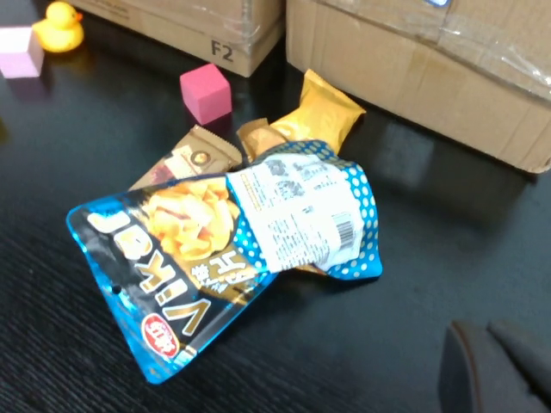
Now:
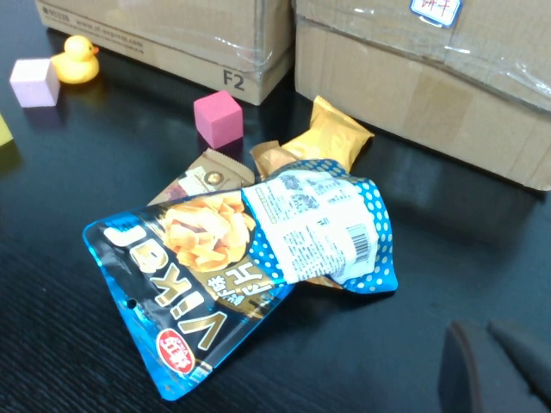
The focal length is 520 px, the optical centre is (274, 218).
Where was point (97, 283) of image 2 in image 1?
[84, 265]
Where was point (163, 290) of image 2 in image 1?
[147, 276]
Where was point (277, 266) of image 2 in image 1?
[261, 255]
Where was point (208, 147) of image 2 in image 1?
[196, 123]
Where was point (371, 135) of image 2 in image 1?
[363, 112]
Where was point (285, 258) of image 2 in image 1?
[269, 247]
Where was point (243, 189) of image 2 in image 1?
[228, 175]
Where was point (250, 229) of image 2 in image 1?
[234, 217]
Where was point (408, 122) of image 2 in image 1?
[401, 99]
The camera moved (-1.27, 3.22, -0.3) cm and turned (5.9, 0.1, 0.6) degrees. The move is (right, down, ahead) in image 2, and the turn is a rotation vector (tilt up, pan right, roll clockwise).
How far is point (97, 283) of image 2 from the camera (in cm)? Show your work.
Same point in image 1: (84, 265)
Lens distortion: small
Corrected for the turn = (84, 265) rotated by (-5.9, -0.1, -0.6) degrees = (81, 322)
Shift in y = 322 - 283 = 39 px
Pixels from centre = 322 - 218 = 104 px
Depth = (focal length * move down - pixels from centre * move ahead) / shift = (520 * 3.22 - 104 * (-0.3)) / 39 = (1674.4 - (-31.2)) / 39 = 1705.6 / 39 = 43.7 cm
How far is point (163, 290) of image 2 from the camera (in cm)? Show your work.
Same point in image 1: (147, 276)
Lens distortion: small
Corrected for the turn = (147, 276) rotated by (-5.9, -0.1, -0.6) degrees = (145, 332)
Shift in y = 332 - 290 = 42 px
Pixels from centre = 332 - 218 = 114 px
Depth = (focal length * move down - pixels from centre * move ahead) / shift = (520 * 3.22 - 114 * (-0.3)) / 42 = (1674.4 - (-34.2)) / 42 = 1708.6 / 42 = 40.7 cm
